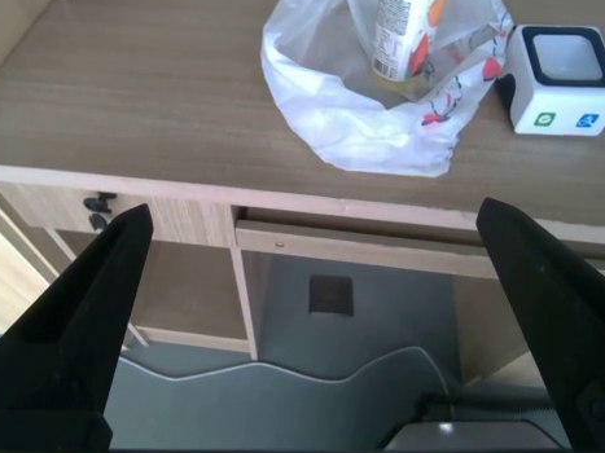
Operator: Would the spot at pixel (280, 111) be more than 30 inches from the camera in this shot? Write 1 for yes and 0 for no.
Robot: 0
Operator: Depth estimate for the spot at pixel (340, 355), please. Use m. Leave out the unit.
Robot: 1.056
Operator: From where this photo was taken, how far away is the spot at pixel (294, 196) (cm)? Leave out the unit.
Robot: 43.3
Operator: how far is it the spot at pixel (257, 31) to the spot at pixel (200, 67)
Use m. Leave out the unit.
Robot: 0.106
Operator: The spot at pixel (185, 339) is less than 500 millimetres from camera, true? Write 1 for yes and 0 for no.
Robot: 0
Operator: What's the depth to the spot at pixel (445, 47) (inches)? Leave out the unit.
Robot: 21.4
